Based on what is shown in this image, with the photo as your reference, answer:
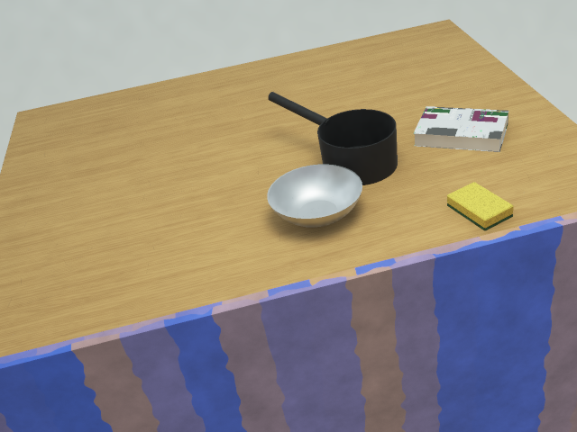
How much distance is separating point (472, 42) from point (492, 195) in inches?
31.98

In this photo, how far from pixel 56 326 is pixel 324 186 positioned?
58.9 centimetres

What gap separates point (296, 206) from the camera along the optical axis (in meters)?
1.429

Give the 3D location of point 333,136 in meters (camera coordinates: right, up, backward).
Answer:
(0.101, 0.180, -1.559)

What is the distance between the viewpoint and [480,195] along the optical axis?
1.328 metres

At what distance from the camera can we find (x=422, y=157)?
4.985 ft

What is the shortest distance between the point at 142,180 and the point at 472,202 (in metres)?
0.758

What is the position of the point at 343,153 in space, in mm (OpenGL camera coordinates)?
(115, 130, -1426)

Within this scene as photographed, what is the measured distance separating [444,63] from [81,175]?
1.006m

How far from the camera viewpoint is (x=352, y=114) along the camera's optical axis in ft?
5.086

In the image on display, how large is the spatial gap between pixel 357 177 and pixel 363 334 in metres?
0.520

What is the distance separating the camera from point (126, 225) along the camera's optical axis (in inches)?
58.15

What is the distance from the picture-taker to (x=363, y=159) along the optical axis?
1.427 m

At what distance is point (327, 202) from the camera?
1429mm

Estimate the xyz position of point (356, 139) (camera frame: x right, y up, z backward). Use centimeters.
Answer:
(15.7, 17.5, -158.6)

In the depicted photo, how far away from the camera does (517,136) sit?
5.031 ft

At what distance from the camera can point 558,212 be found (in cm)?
129.3

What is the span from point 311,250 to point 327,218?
6.9 cm
